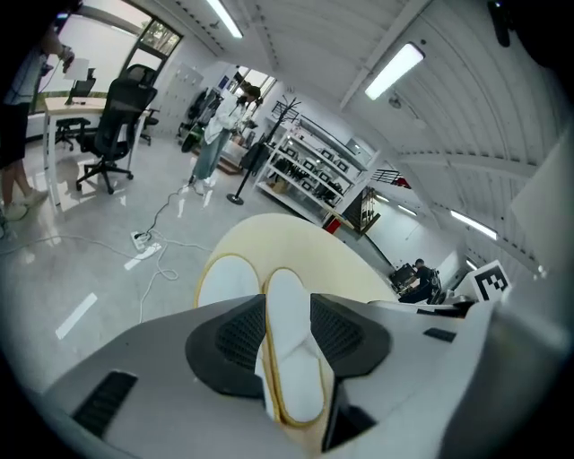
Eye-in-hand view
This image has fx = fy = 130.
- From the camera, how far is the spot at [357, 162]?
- 2.77 meters
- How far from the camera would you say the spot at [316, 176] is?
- 2.93 meters
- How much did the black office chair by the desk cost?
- The photo can't tell me that.
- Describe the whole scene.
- This is a wide, distorted view of a bright indoor workspace with a shiny grey floor and strip lights on a white ceiling. A gripper with dark fingers reaches over a pale rounded surface holding white pads with yellowish edges. Farther back are desks, office chairs, shelves and a few people.
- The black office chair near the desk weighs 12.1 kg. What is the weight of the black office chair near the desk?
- 12.1 kg
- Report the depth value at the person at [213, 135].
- 1.38 meters
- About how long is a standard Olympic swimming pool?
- A standard Olympic swimming pool is 50 metres long.
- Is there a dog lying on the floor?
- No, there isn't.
